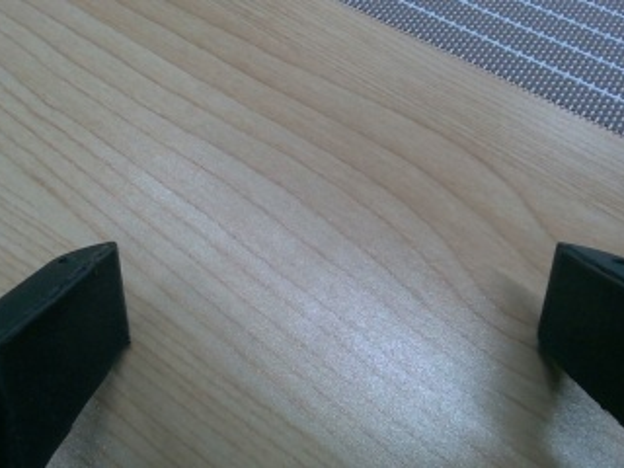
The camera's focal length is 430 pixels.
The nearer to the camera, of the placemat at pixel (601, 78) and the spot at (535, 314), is the spot at (535, 314).
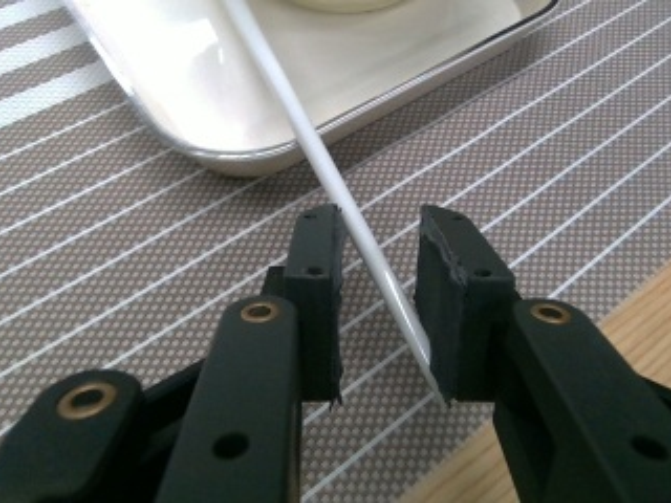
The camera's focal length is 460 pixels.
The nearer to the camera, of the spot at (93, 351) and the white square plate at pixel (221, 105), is the spot at (93, 351).
